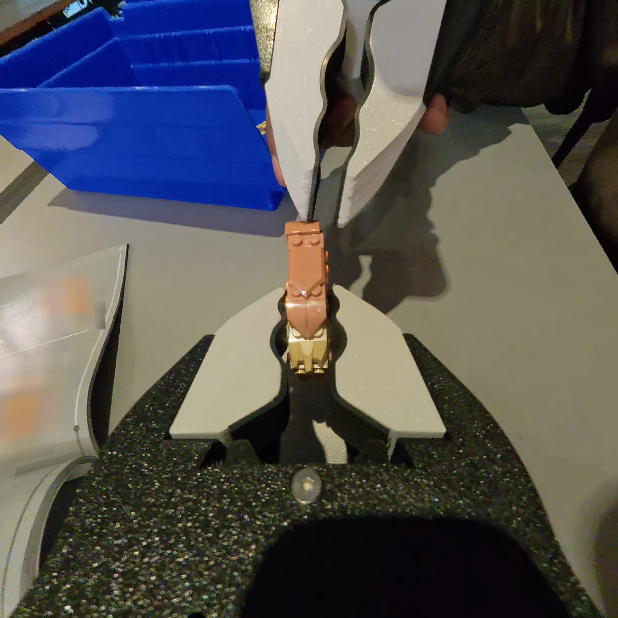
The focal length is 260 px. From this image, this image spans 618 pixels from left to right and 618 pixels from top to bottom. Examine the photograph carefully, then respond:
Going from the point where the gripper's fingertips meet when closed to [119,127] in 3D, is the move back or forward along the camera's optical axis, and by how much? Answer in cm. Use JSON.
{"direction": "forward", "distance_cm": 5.8}

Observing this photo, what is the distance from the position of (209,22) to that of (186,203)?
0.212m

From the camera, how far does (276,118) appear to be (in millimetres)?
109

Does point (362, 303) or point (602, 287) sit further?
point (602, 287)

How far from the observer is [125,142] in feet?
0.710

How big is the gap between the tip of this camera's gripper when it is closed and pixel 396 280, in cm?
8.4

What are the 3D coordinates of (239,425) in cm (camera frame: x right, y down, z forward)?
(-1.7, 2.9, 6.5)

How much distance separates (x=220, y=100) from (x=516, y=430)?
0.255 metres

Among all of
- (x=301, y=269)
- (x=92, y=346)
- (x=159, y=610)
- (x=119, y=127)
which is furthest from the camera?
(x=119, y=127)

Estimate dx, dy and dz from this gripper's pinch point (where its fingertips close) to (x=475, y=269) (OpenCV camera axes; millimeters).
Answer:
(123, -20, 46)

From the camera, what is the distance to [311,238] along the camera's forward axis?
11.6 cm

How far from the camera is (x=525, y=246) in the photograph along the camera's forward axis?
19.4 centimetres

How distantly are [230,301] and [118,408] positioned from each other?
0.101 meters

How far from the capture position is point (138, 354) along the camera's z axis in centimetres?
18.9

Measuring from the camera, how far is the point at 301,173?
111 mm

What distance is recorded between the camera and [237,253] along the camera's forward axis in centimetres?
22.8

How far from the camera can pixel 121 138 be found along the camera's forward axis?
0.699 ft

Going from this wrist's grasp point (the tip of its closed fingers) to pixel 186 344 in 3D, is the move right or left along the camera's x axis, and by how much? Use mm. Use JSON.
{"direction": "left", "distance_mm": 88}

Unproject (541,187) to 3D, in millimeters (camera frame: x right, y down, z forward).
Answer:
(198, -103, 221)

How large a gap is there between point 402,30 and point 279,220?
15.6cm

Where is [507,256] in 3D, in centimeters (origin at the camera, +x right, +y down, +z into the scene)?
(14.7, -3.9, 19.2)

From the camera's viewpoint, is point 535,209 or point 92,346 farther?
point 535,209

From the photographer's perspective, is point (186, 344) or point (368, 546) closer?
point (368, 546)

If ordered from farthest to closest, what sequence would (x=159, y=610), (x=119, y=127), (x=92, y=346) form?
(x=119, y=127) > (x=92, y=346) > (x=159, y=610)

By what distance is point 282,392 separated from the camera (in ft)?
0.240

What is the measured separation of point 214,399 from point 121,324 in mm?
180

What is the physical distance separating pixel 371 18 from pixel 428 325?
0.507 feet
